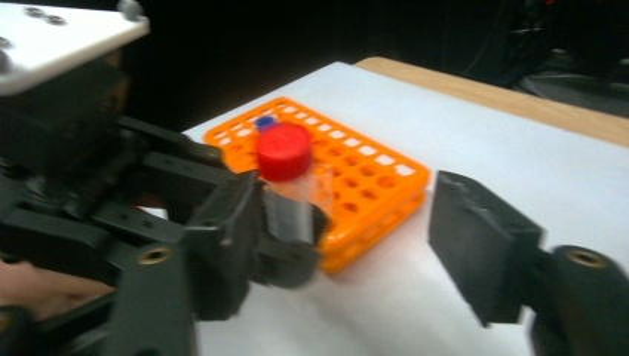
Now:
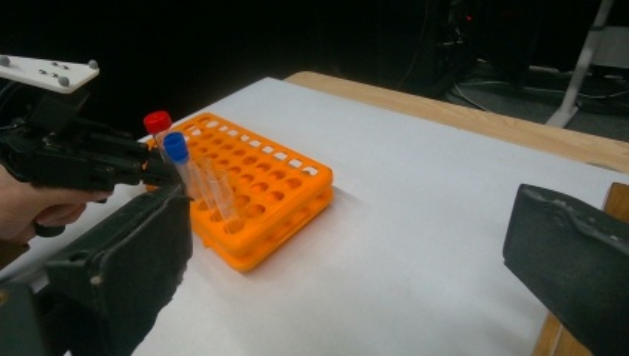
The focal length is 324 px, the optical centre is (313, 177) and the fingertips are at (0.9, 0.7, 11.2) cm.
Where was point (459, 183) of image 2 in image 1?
[573, 194]
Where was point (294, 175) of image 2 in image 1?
[387, 173]
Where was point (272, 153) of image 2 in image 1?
[358, 146]
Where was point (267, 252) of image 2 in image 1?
[355, 255]
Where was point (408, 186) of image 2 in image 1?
[510, 193]
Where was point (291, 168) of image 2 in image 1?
[382, 165]
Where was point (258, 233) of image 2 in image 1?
[354, 234]
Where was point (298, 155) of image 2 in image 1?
[390, 151]
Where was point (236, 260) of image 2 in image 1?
[324, 260]
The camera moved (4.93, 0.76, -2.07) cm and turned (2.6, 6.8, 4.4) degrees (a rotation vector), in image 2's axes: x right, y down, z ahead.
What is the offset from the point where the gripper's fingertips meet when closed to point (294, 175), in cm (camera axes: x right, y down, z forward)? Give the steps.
Same point in image 1: (387, 173)
Lens distortion: small
Without the rotation = (387, 173) rotated by (-2.6, -6.8, -4.4) degrees = (348, 184)
Parallax in x = 348 - 294 = 54 px
Pixels from centre = 348 - 313 = 35 px
Depth = (focal length × move right - pixels from centre × move ahead) / parallax = (324 × 4.93 - 35 × (-2.07)) / 54 = (1597.32 - (-72.45)) / 54 = 1669.77 / 54 = 30.9 cm
Right of the camera = (x - centre x) × depth / focal length = (294 - 313) × 30.9 / 324 = -1.8 cm
Down from the camera = (y - centre y) × depth / focal length = (175 - 177) × 30.9 / 324 = -0.2 cm
Offset = (right, down, depth) - fingertips = (-1.8, -0.2, 30.9) - (0.9, 0.7, 11.2) = (-2.7, -0.9, 19.7) cm
Is that point where the fingertips would close? no
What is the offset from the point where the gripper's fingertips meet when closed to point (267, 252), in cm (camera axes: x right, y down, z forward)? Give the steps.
Same point in image 1: (355, 255)
Lens distortion: small
Without the rotation = (355, 255) rotated by (-2.6, -6.8, -4.4) degrees = (323, 268)
Parallax in x = 323 - 267 = 56 px
Pixels from centre = 323 - 313 = 10 px
Depth = (focal length × move right - pixels from centre × move ahead) / parallax = (324 × 4.93 - 10 × (-2.07)) / 56 = (1597.32 - (-20.7)) / 56 = 1618.02 / 56 = 28.9 cm
Right of the camera = (x - centre x) × depth / focal length = (267 - 313) × 28.9 / 324 = -4.1 cm
Down from the camera = (y - centre y) × depth / focal length = (252 - 177) × 28.9 / 324 = 6.7 cm
Offset = (right, down, depth) - fingertips = (-4.1, 6.7, 28.9) - (0.9, 0.7, 11.2) = (-5.0, 6.0, 17.7) cm
Is that point where the fingertips would close? no
